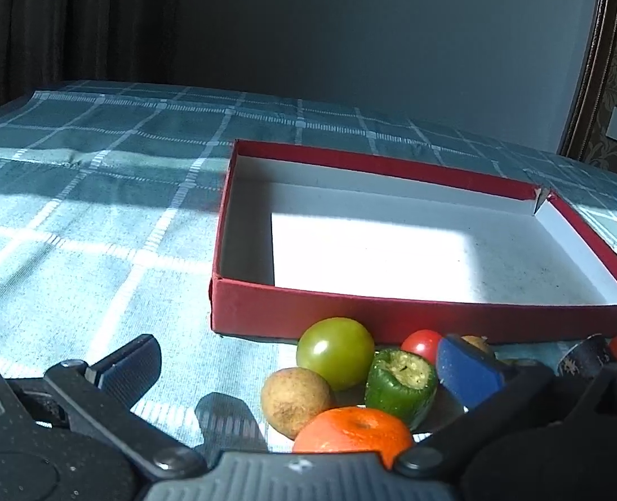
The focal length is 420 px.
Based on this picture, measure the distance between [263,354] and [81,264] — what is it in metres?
0.120

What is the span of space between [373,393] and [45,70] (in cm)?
89.6

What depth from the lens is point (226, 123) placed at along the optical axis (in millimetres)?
472

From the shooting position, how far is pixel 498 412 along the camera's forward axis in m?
0.074

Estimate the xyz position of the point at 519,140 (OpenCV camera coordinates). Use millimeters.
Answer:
(616, -316, 1088)

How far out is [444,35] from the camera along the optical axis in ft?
3.296

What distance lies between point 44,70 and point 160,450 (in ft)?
3.003

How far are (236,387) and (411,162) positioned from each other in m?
0.263

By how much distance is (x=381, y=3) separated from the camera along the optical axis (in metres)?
1.003

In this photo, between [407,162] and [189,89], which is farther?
[189,89]

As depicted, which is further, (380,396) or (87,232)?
(87,232)

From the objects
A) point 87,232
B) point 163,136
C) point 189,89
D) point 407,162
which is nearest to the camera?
point 87,232

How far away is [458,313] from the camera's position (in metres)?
0.203

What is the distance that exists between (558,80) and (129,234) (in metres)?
1.182

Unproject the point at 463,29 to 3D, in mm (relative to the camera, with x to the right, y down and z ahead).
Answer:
(428, -601, 982)

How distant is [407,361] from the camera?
0.175m

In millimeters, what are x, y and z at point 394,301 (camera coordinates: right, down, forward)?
(40, 24, 193)

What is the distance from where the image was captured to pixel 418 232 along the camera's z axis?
0.324m

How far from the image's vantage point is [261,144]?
339 mm

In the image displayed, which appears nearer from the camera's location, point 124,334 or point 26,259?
point 124,334

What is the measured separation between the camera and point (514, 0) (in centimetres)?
89.6

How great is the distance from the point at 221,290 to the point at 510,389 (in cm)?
13.3

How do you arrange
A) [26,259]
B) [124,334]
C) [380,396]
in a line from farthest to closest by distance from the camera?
[26,259]
[124,334]
[380,396]
